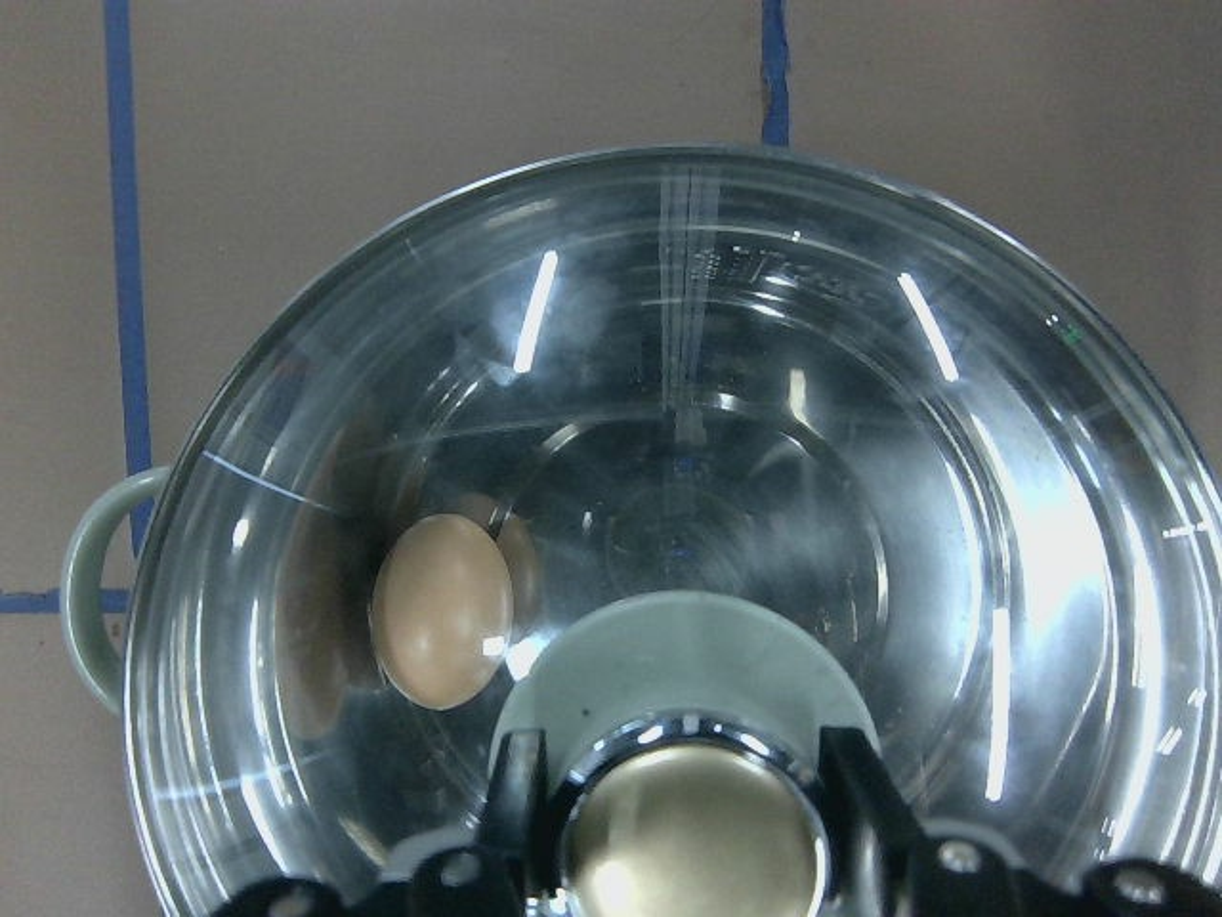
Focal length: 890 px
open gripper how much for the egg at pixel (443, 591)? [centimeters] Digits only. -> 4.1
